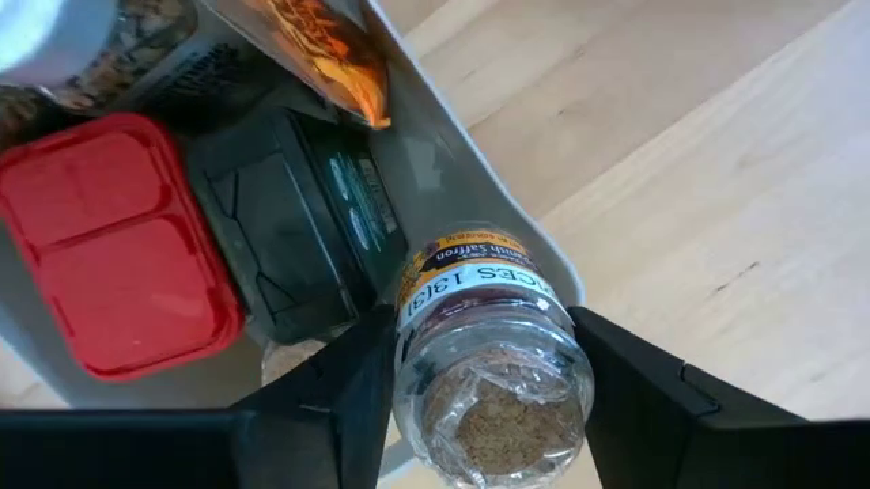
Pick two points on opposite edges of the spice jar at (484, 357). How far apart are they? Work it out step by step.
True size ≈ 3.6 cm
Edges: (397, 357), (585, 357)
Apparent size = 585 − 397 = 188 px
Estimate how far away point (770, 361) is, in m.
0.204
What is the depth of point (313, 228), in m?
0.111
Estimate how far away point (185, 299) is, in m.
0.114
